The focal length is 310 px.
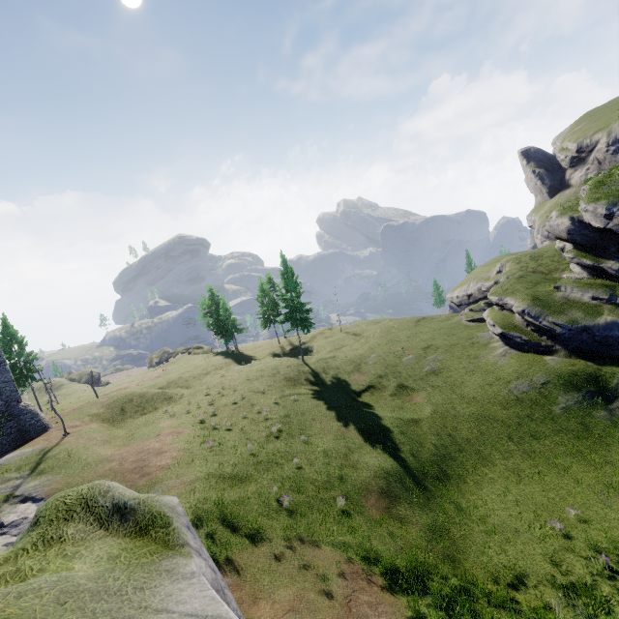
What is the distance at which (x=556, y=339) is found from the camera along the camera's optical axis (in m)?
29.2

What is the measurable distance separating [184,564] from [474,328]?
148 ft

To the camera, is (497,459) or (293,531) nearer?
(293,531)

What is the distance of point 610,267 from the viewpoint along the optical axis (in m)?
28.3

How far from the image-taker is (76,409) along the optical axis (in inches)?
1388

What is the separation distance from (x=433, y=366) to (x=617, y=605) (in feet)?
77.0

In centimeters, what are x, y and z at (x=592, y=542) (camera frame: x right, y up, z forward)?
(1440, -1184, 1576)

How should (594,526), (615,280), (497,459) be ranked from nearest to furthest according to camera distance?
(594,526) < (497,459) < (615,280)

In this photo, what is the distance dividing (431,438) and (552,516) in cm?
894

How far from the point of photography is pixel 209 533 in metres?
14.4

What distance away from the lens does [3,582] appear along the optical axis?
8.52 ft

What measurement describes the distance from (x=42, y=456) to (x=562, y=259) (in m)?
56.2

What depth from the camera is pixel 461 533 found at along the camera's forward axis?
59.2 ft

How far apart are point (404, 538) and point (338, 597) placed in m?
6.54

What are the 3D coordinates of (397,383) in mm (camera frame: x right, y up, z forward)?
(9695, -8195, 34281)

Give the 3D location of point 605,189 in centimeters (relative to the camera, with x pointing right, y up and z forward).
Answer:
(2676, 1087, 2794)

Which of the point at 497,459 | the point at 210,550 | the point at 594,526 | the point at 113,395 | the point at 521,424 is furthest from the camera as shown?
the point at 113,395

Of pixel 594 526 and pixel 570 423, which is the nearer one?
pixel 594 526

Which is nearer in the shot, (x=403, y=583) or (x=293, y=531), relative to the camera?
(x=403, y=583)

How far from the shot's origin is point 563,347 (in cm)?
2866

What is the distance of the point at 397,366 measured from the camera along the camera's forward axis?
1473 inches

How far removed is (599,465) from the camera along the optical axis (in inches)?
796

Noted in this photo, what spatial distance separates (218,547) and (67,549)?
13674 mm
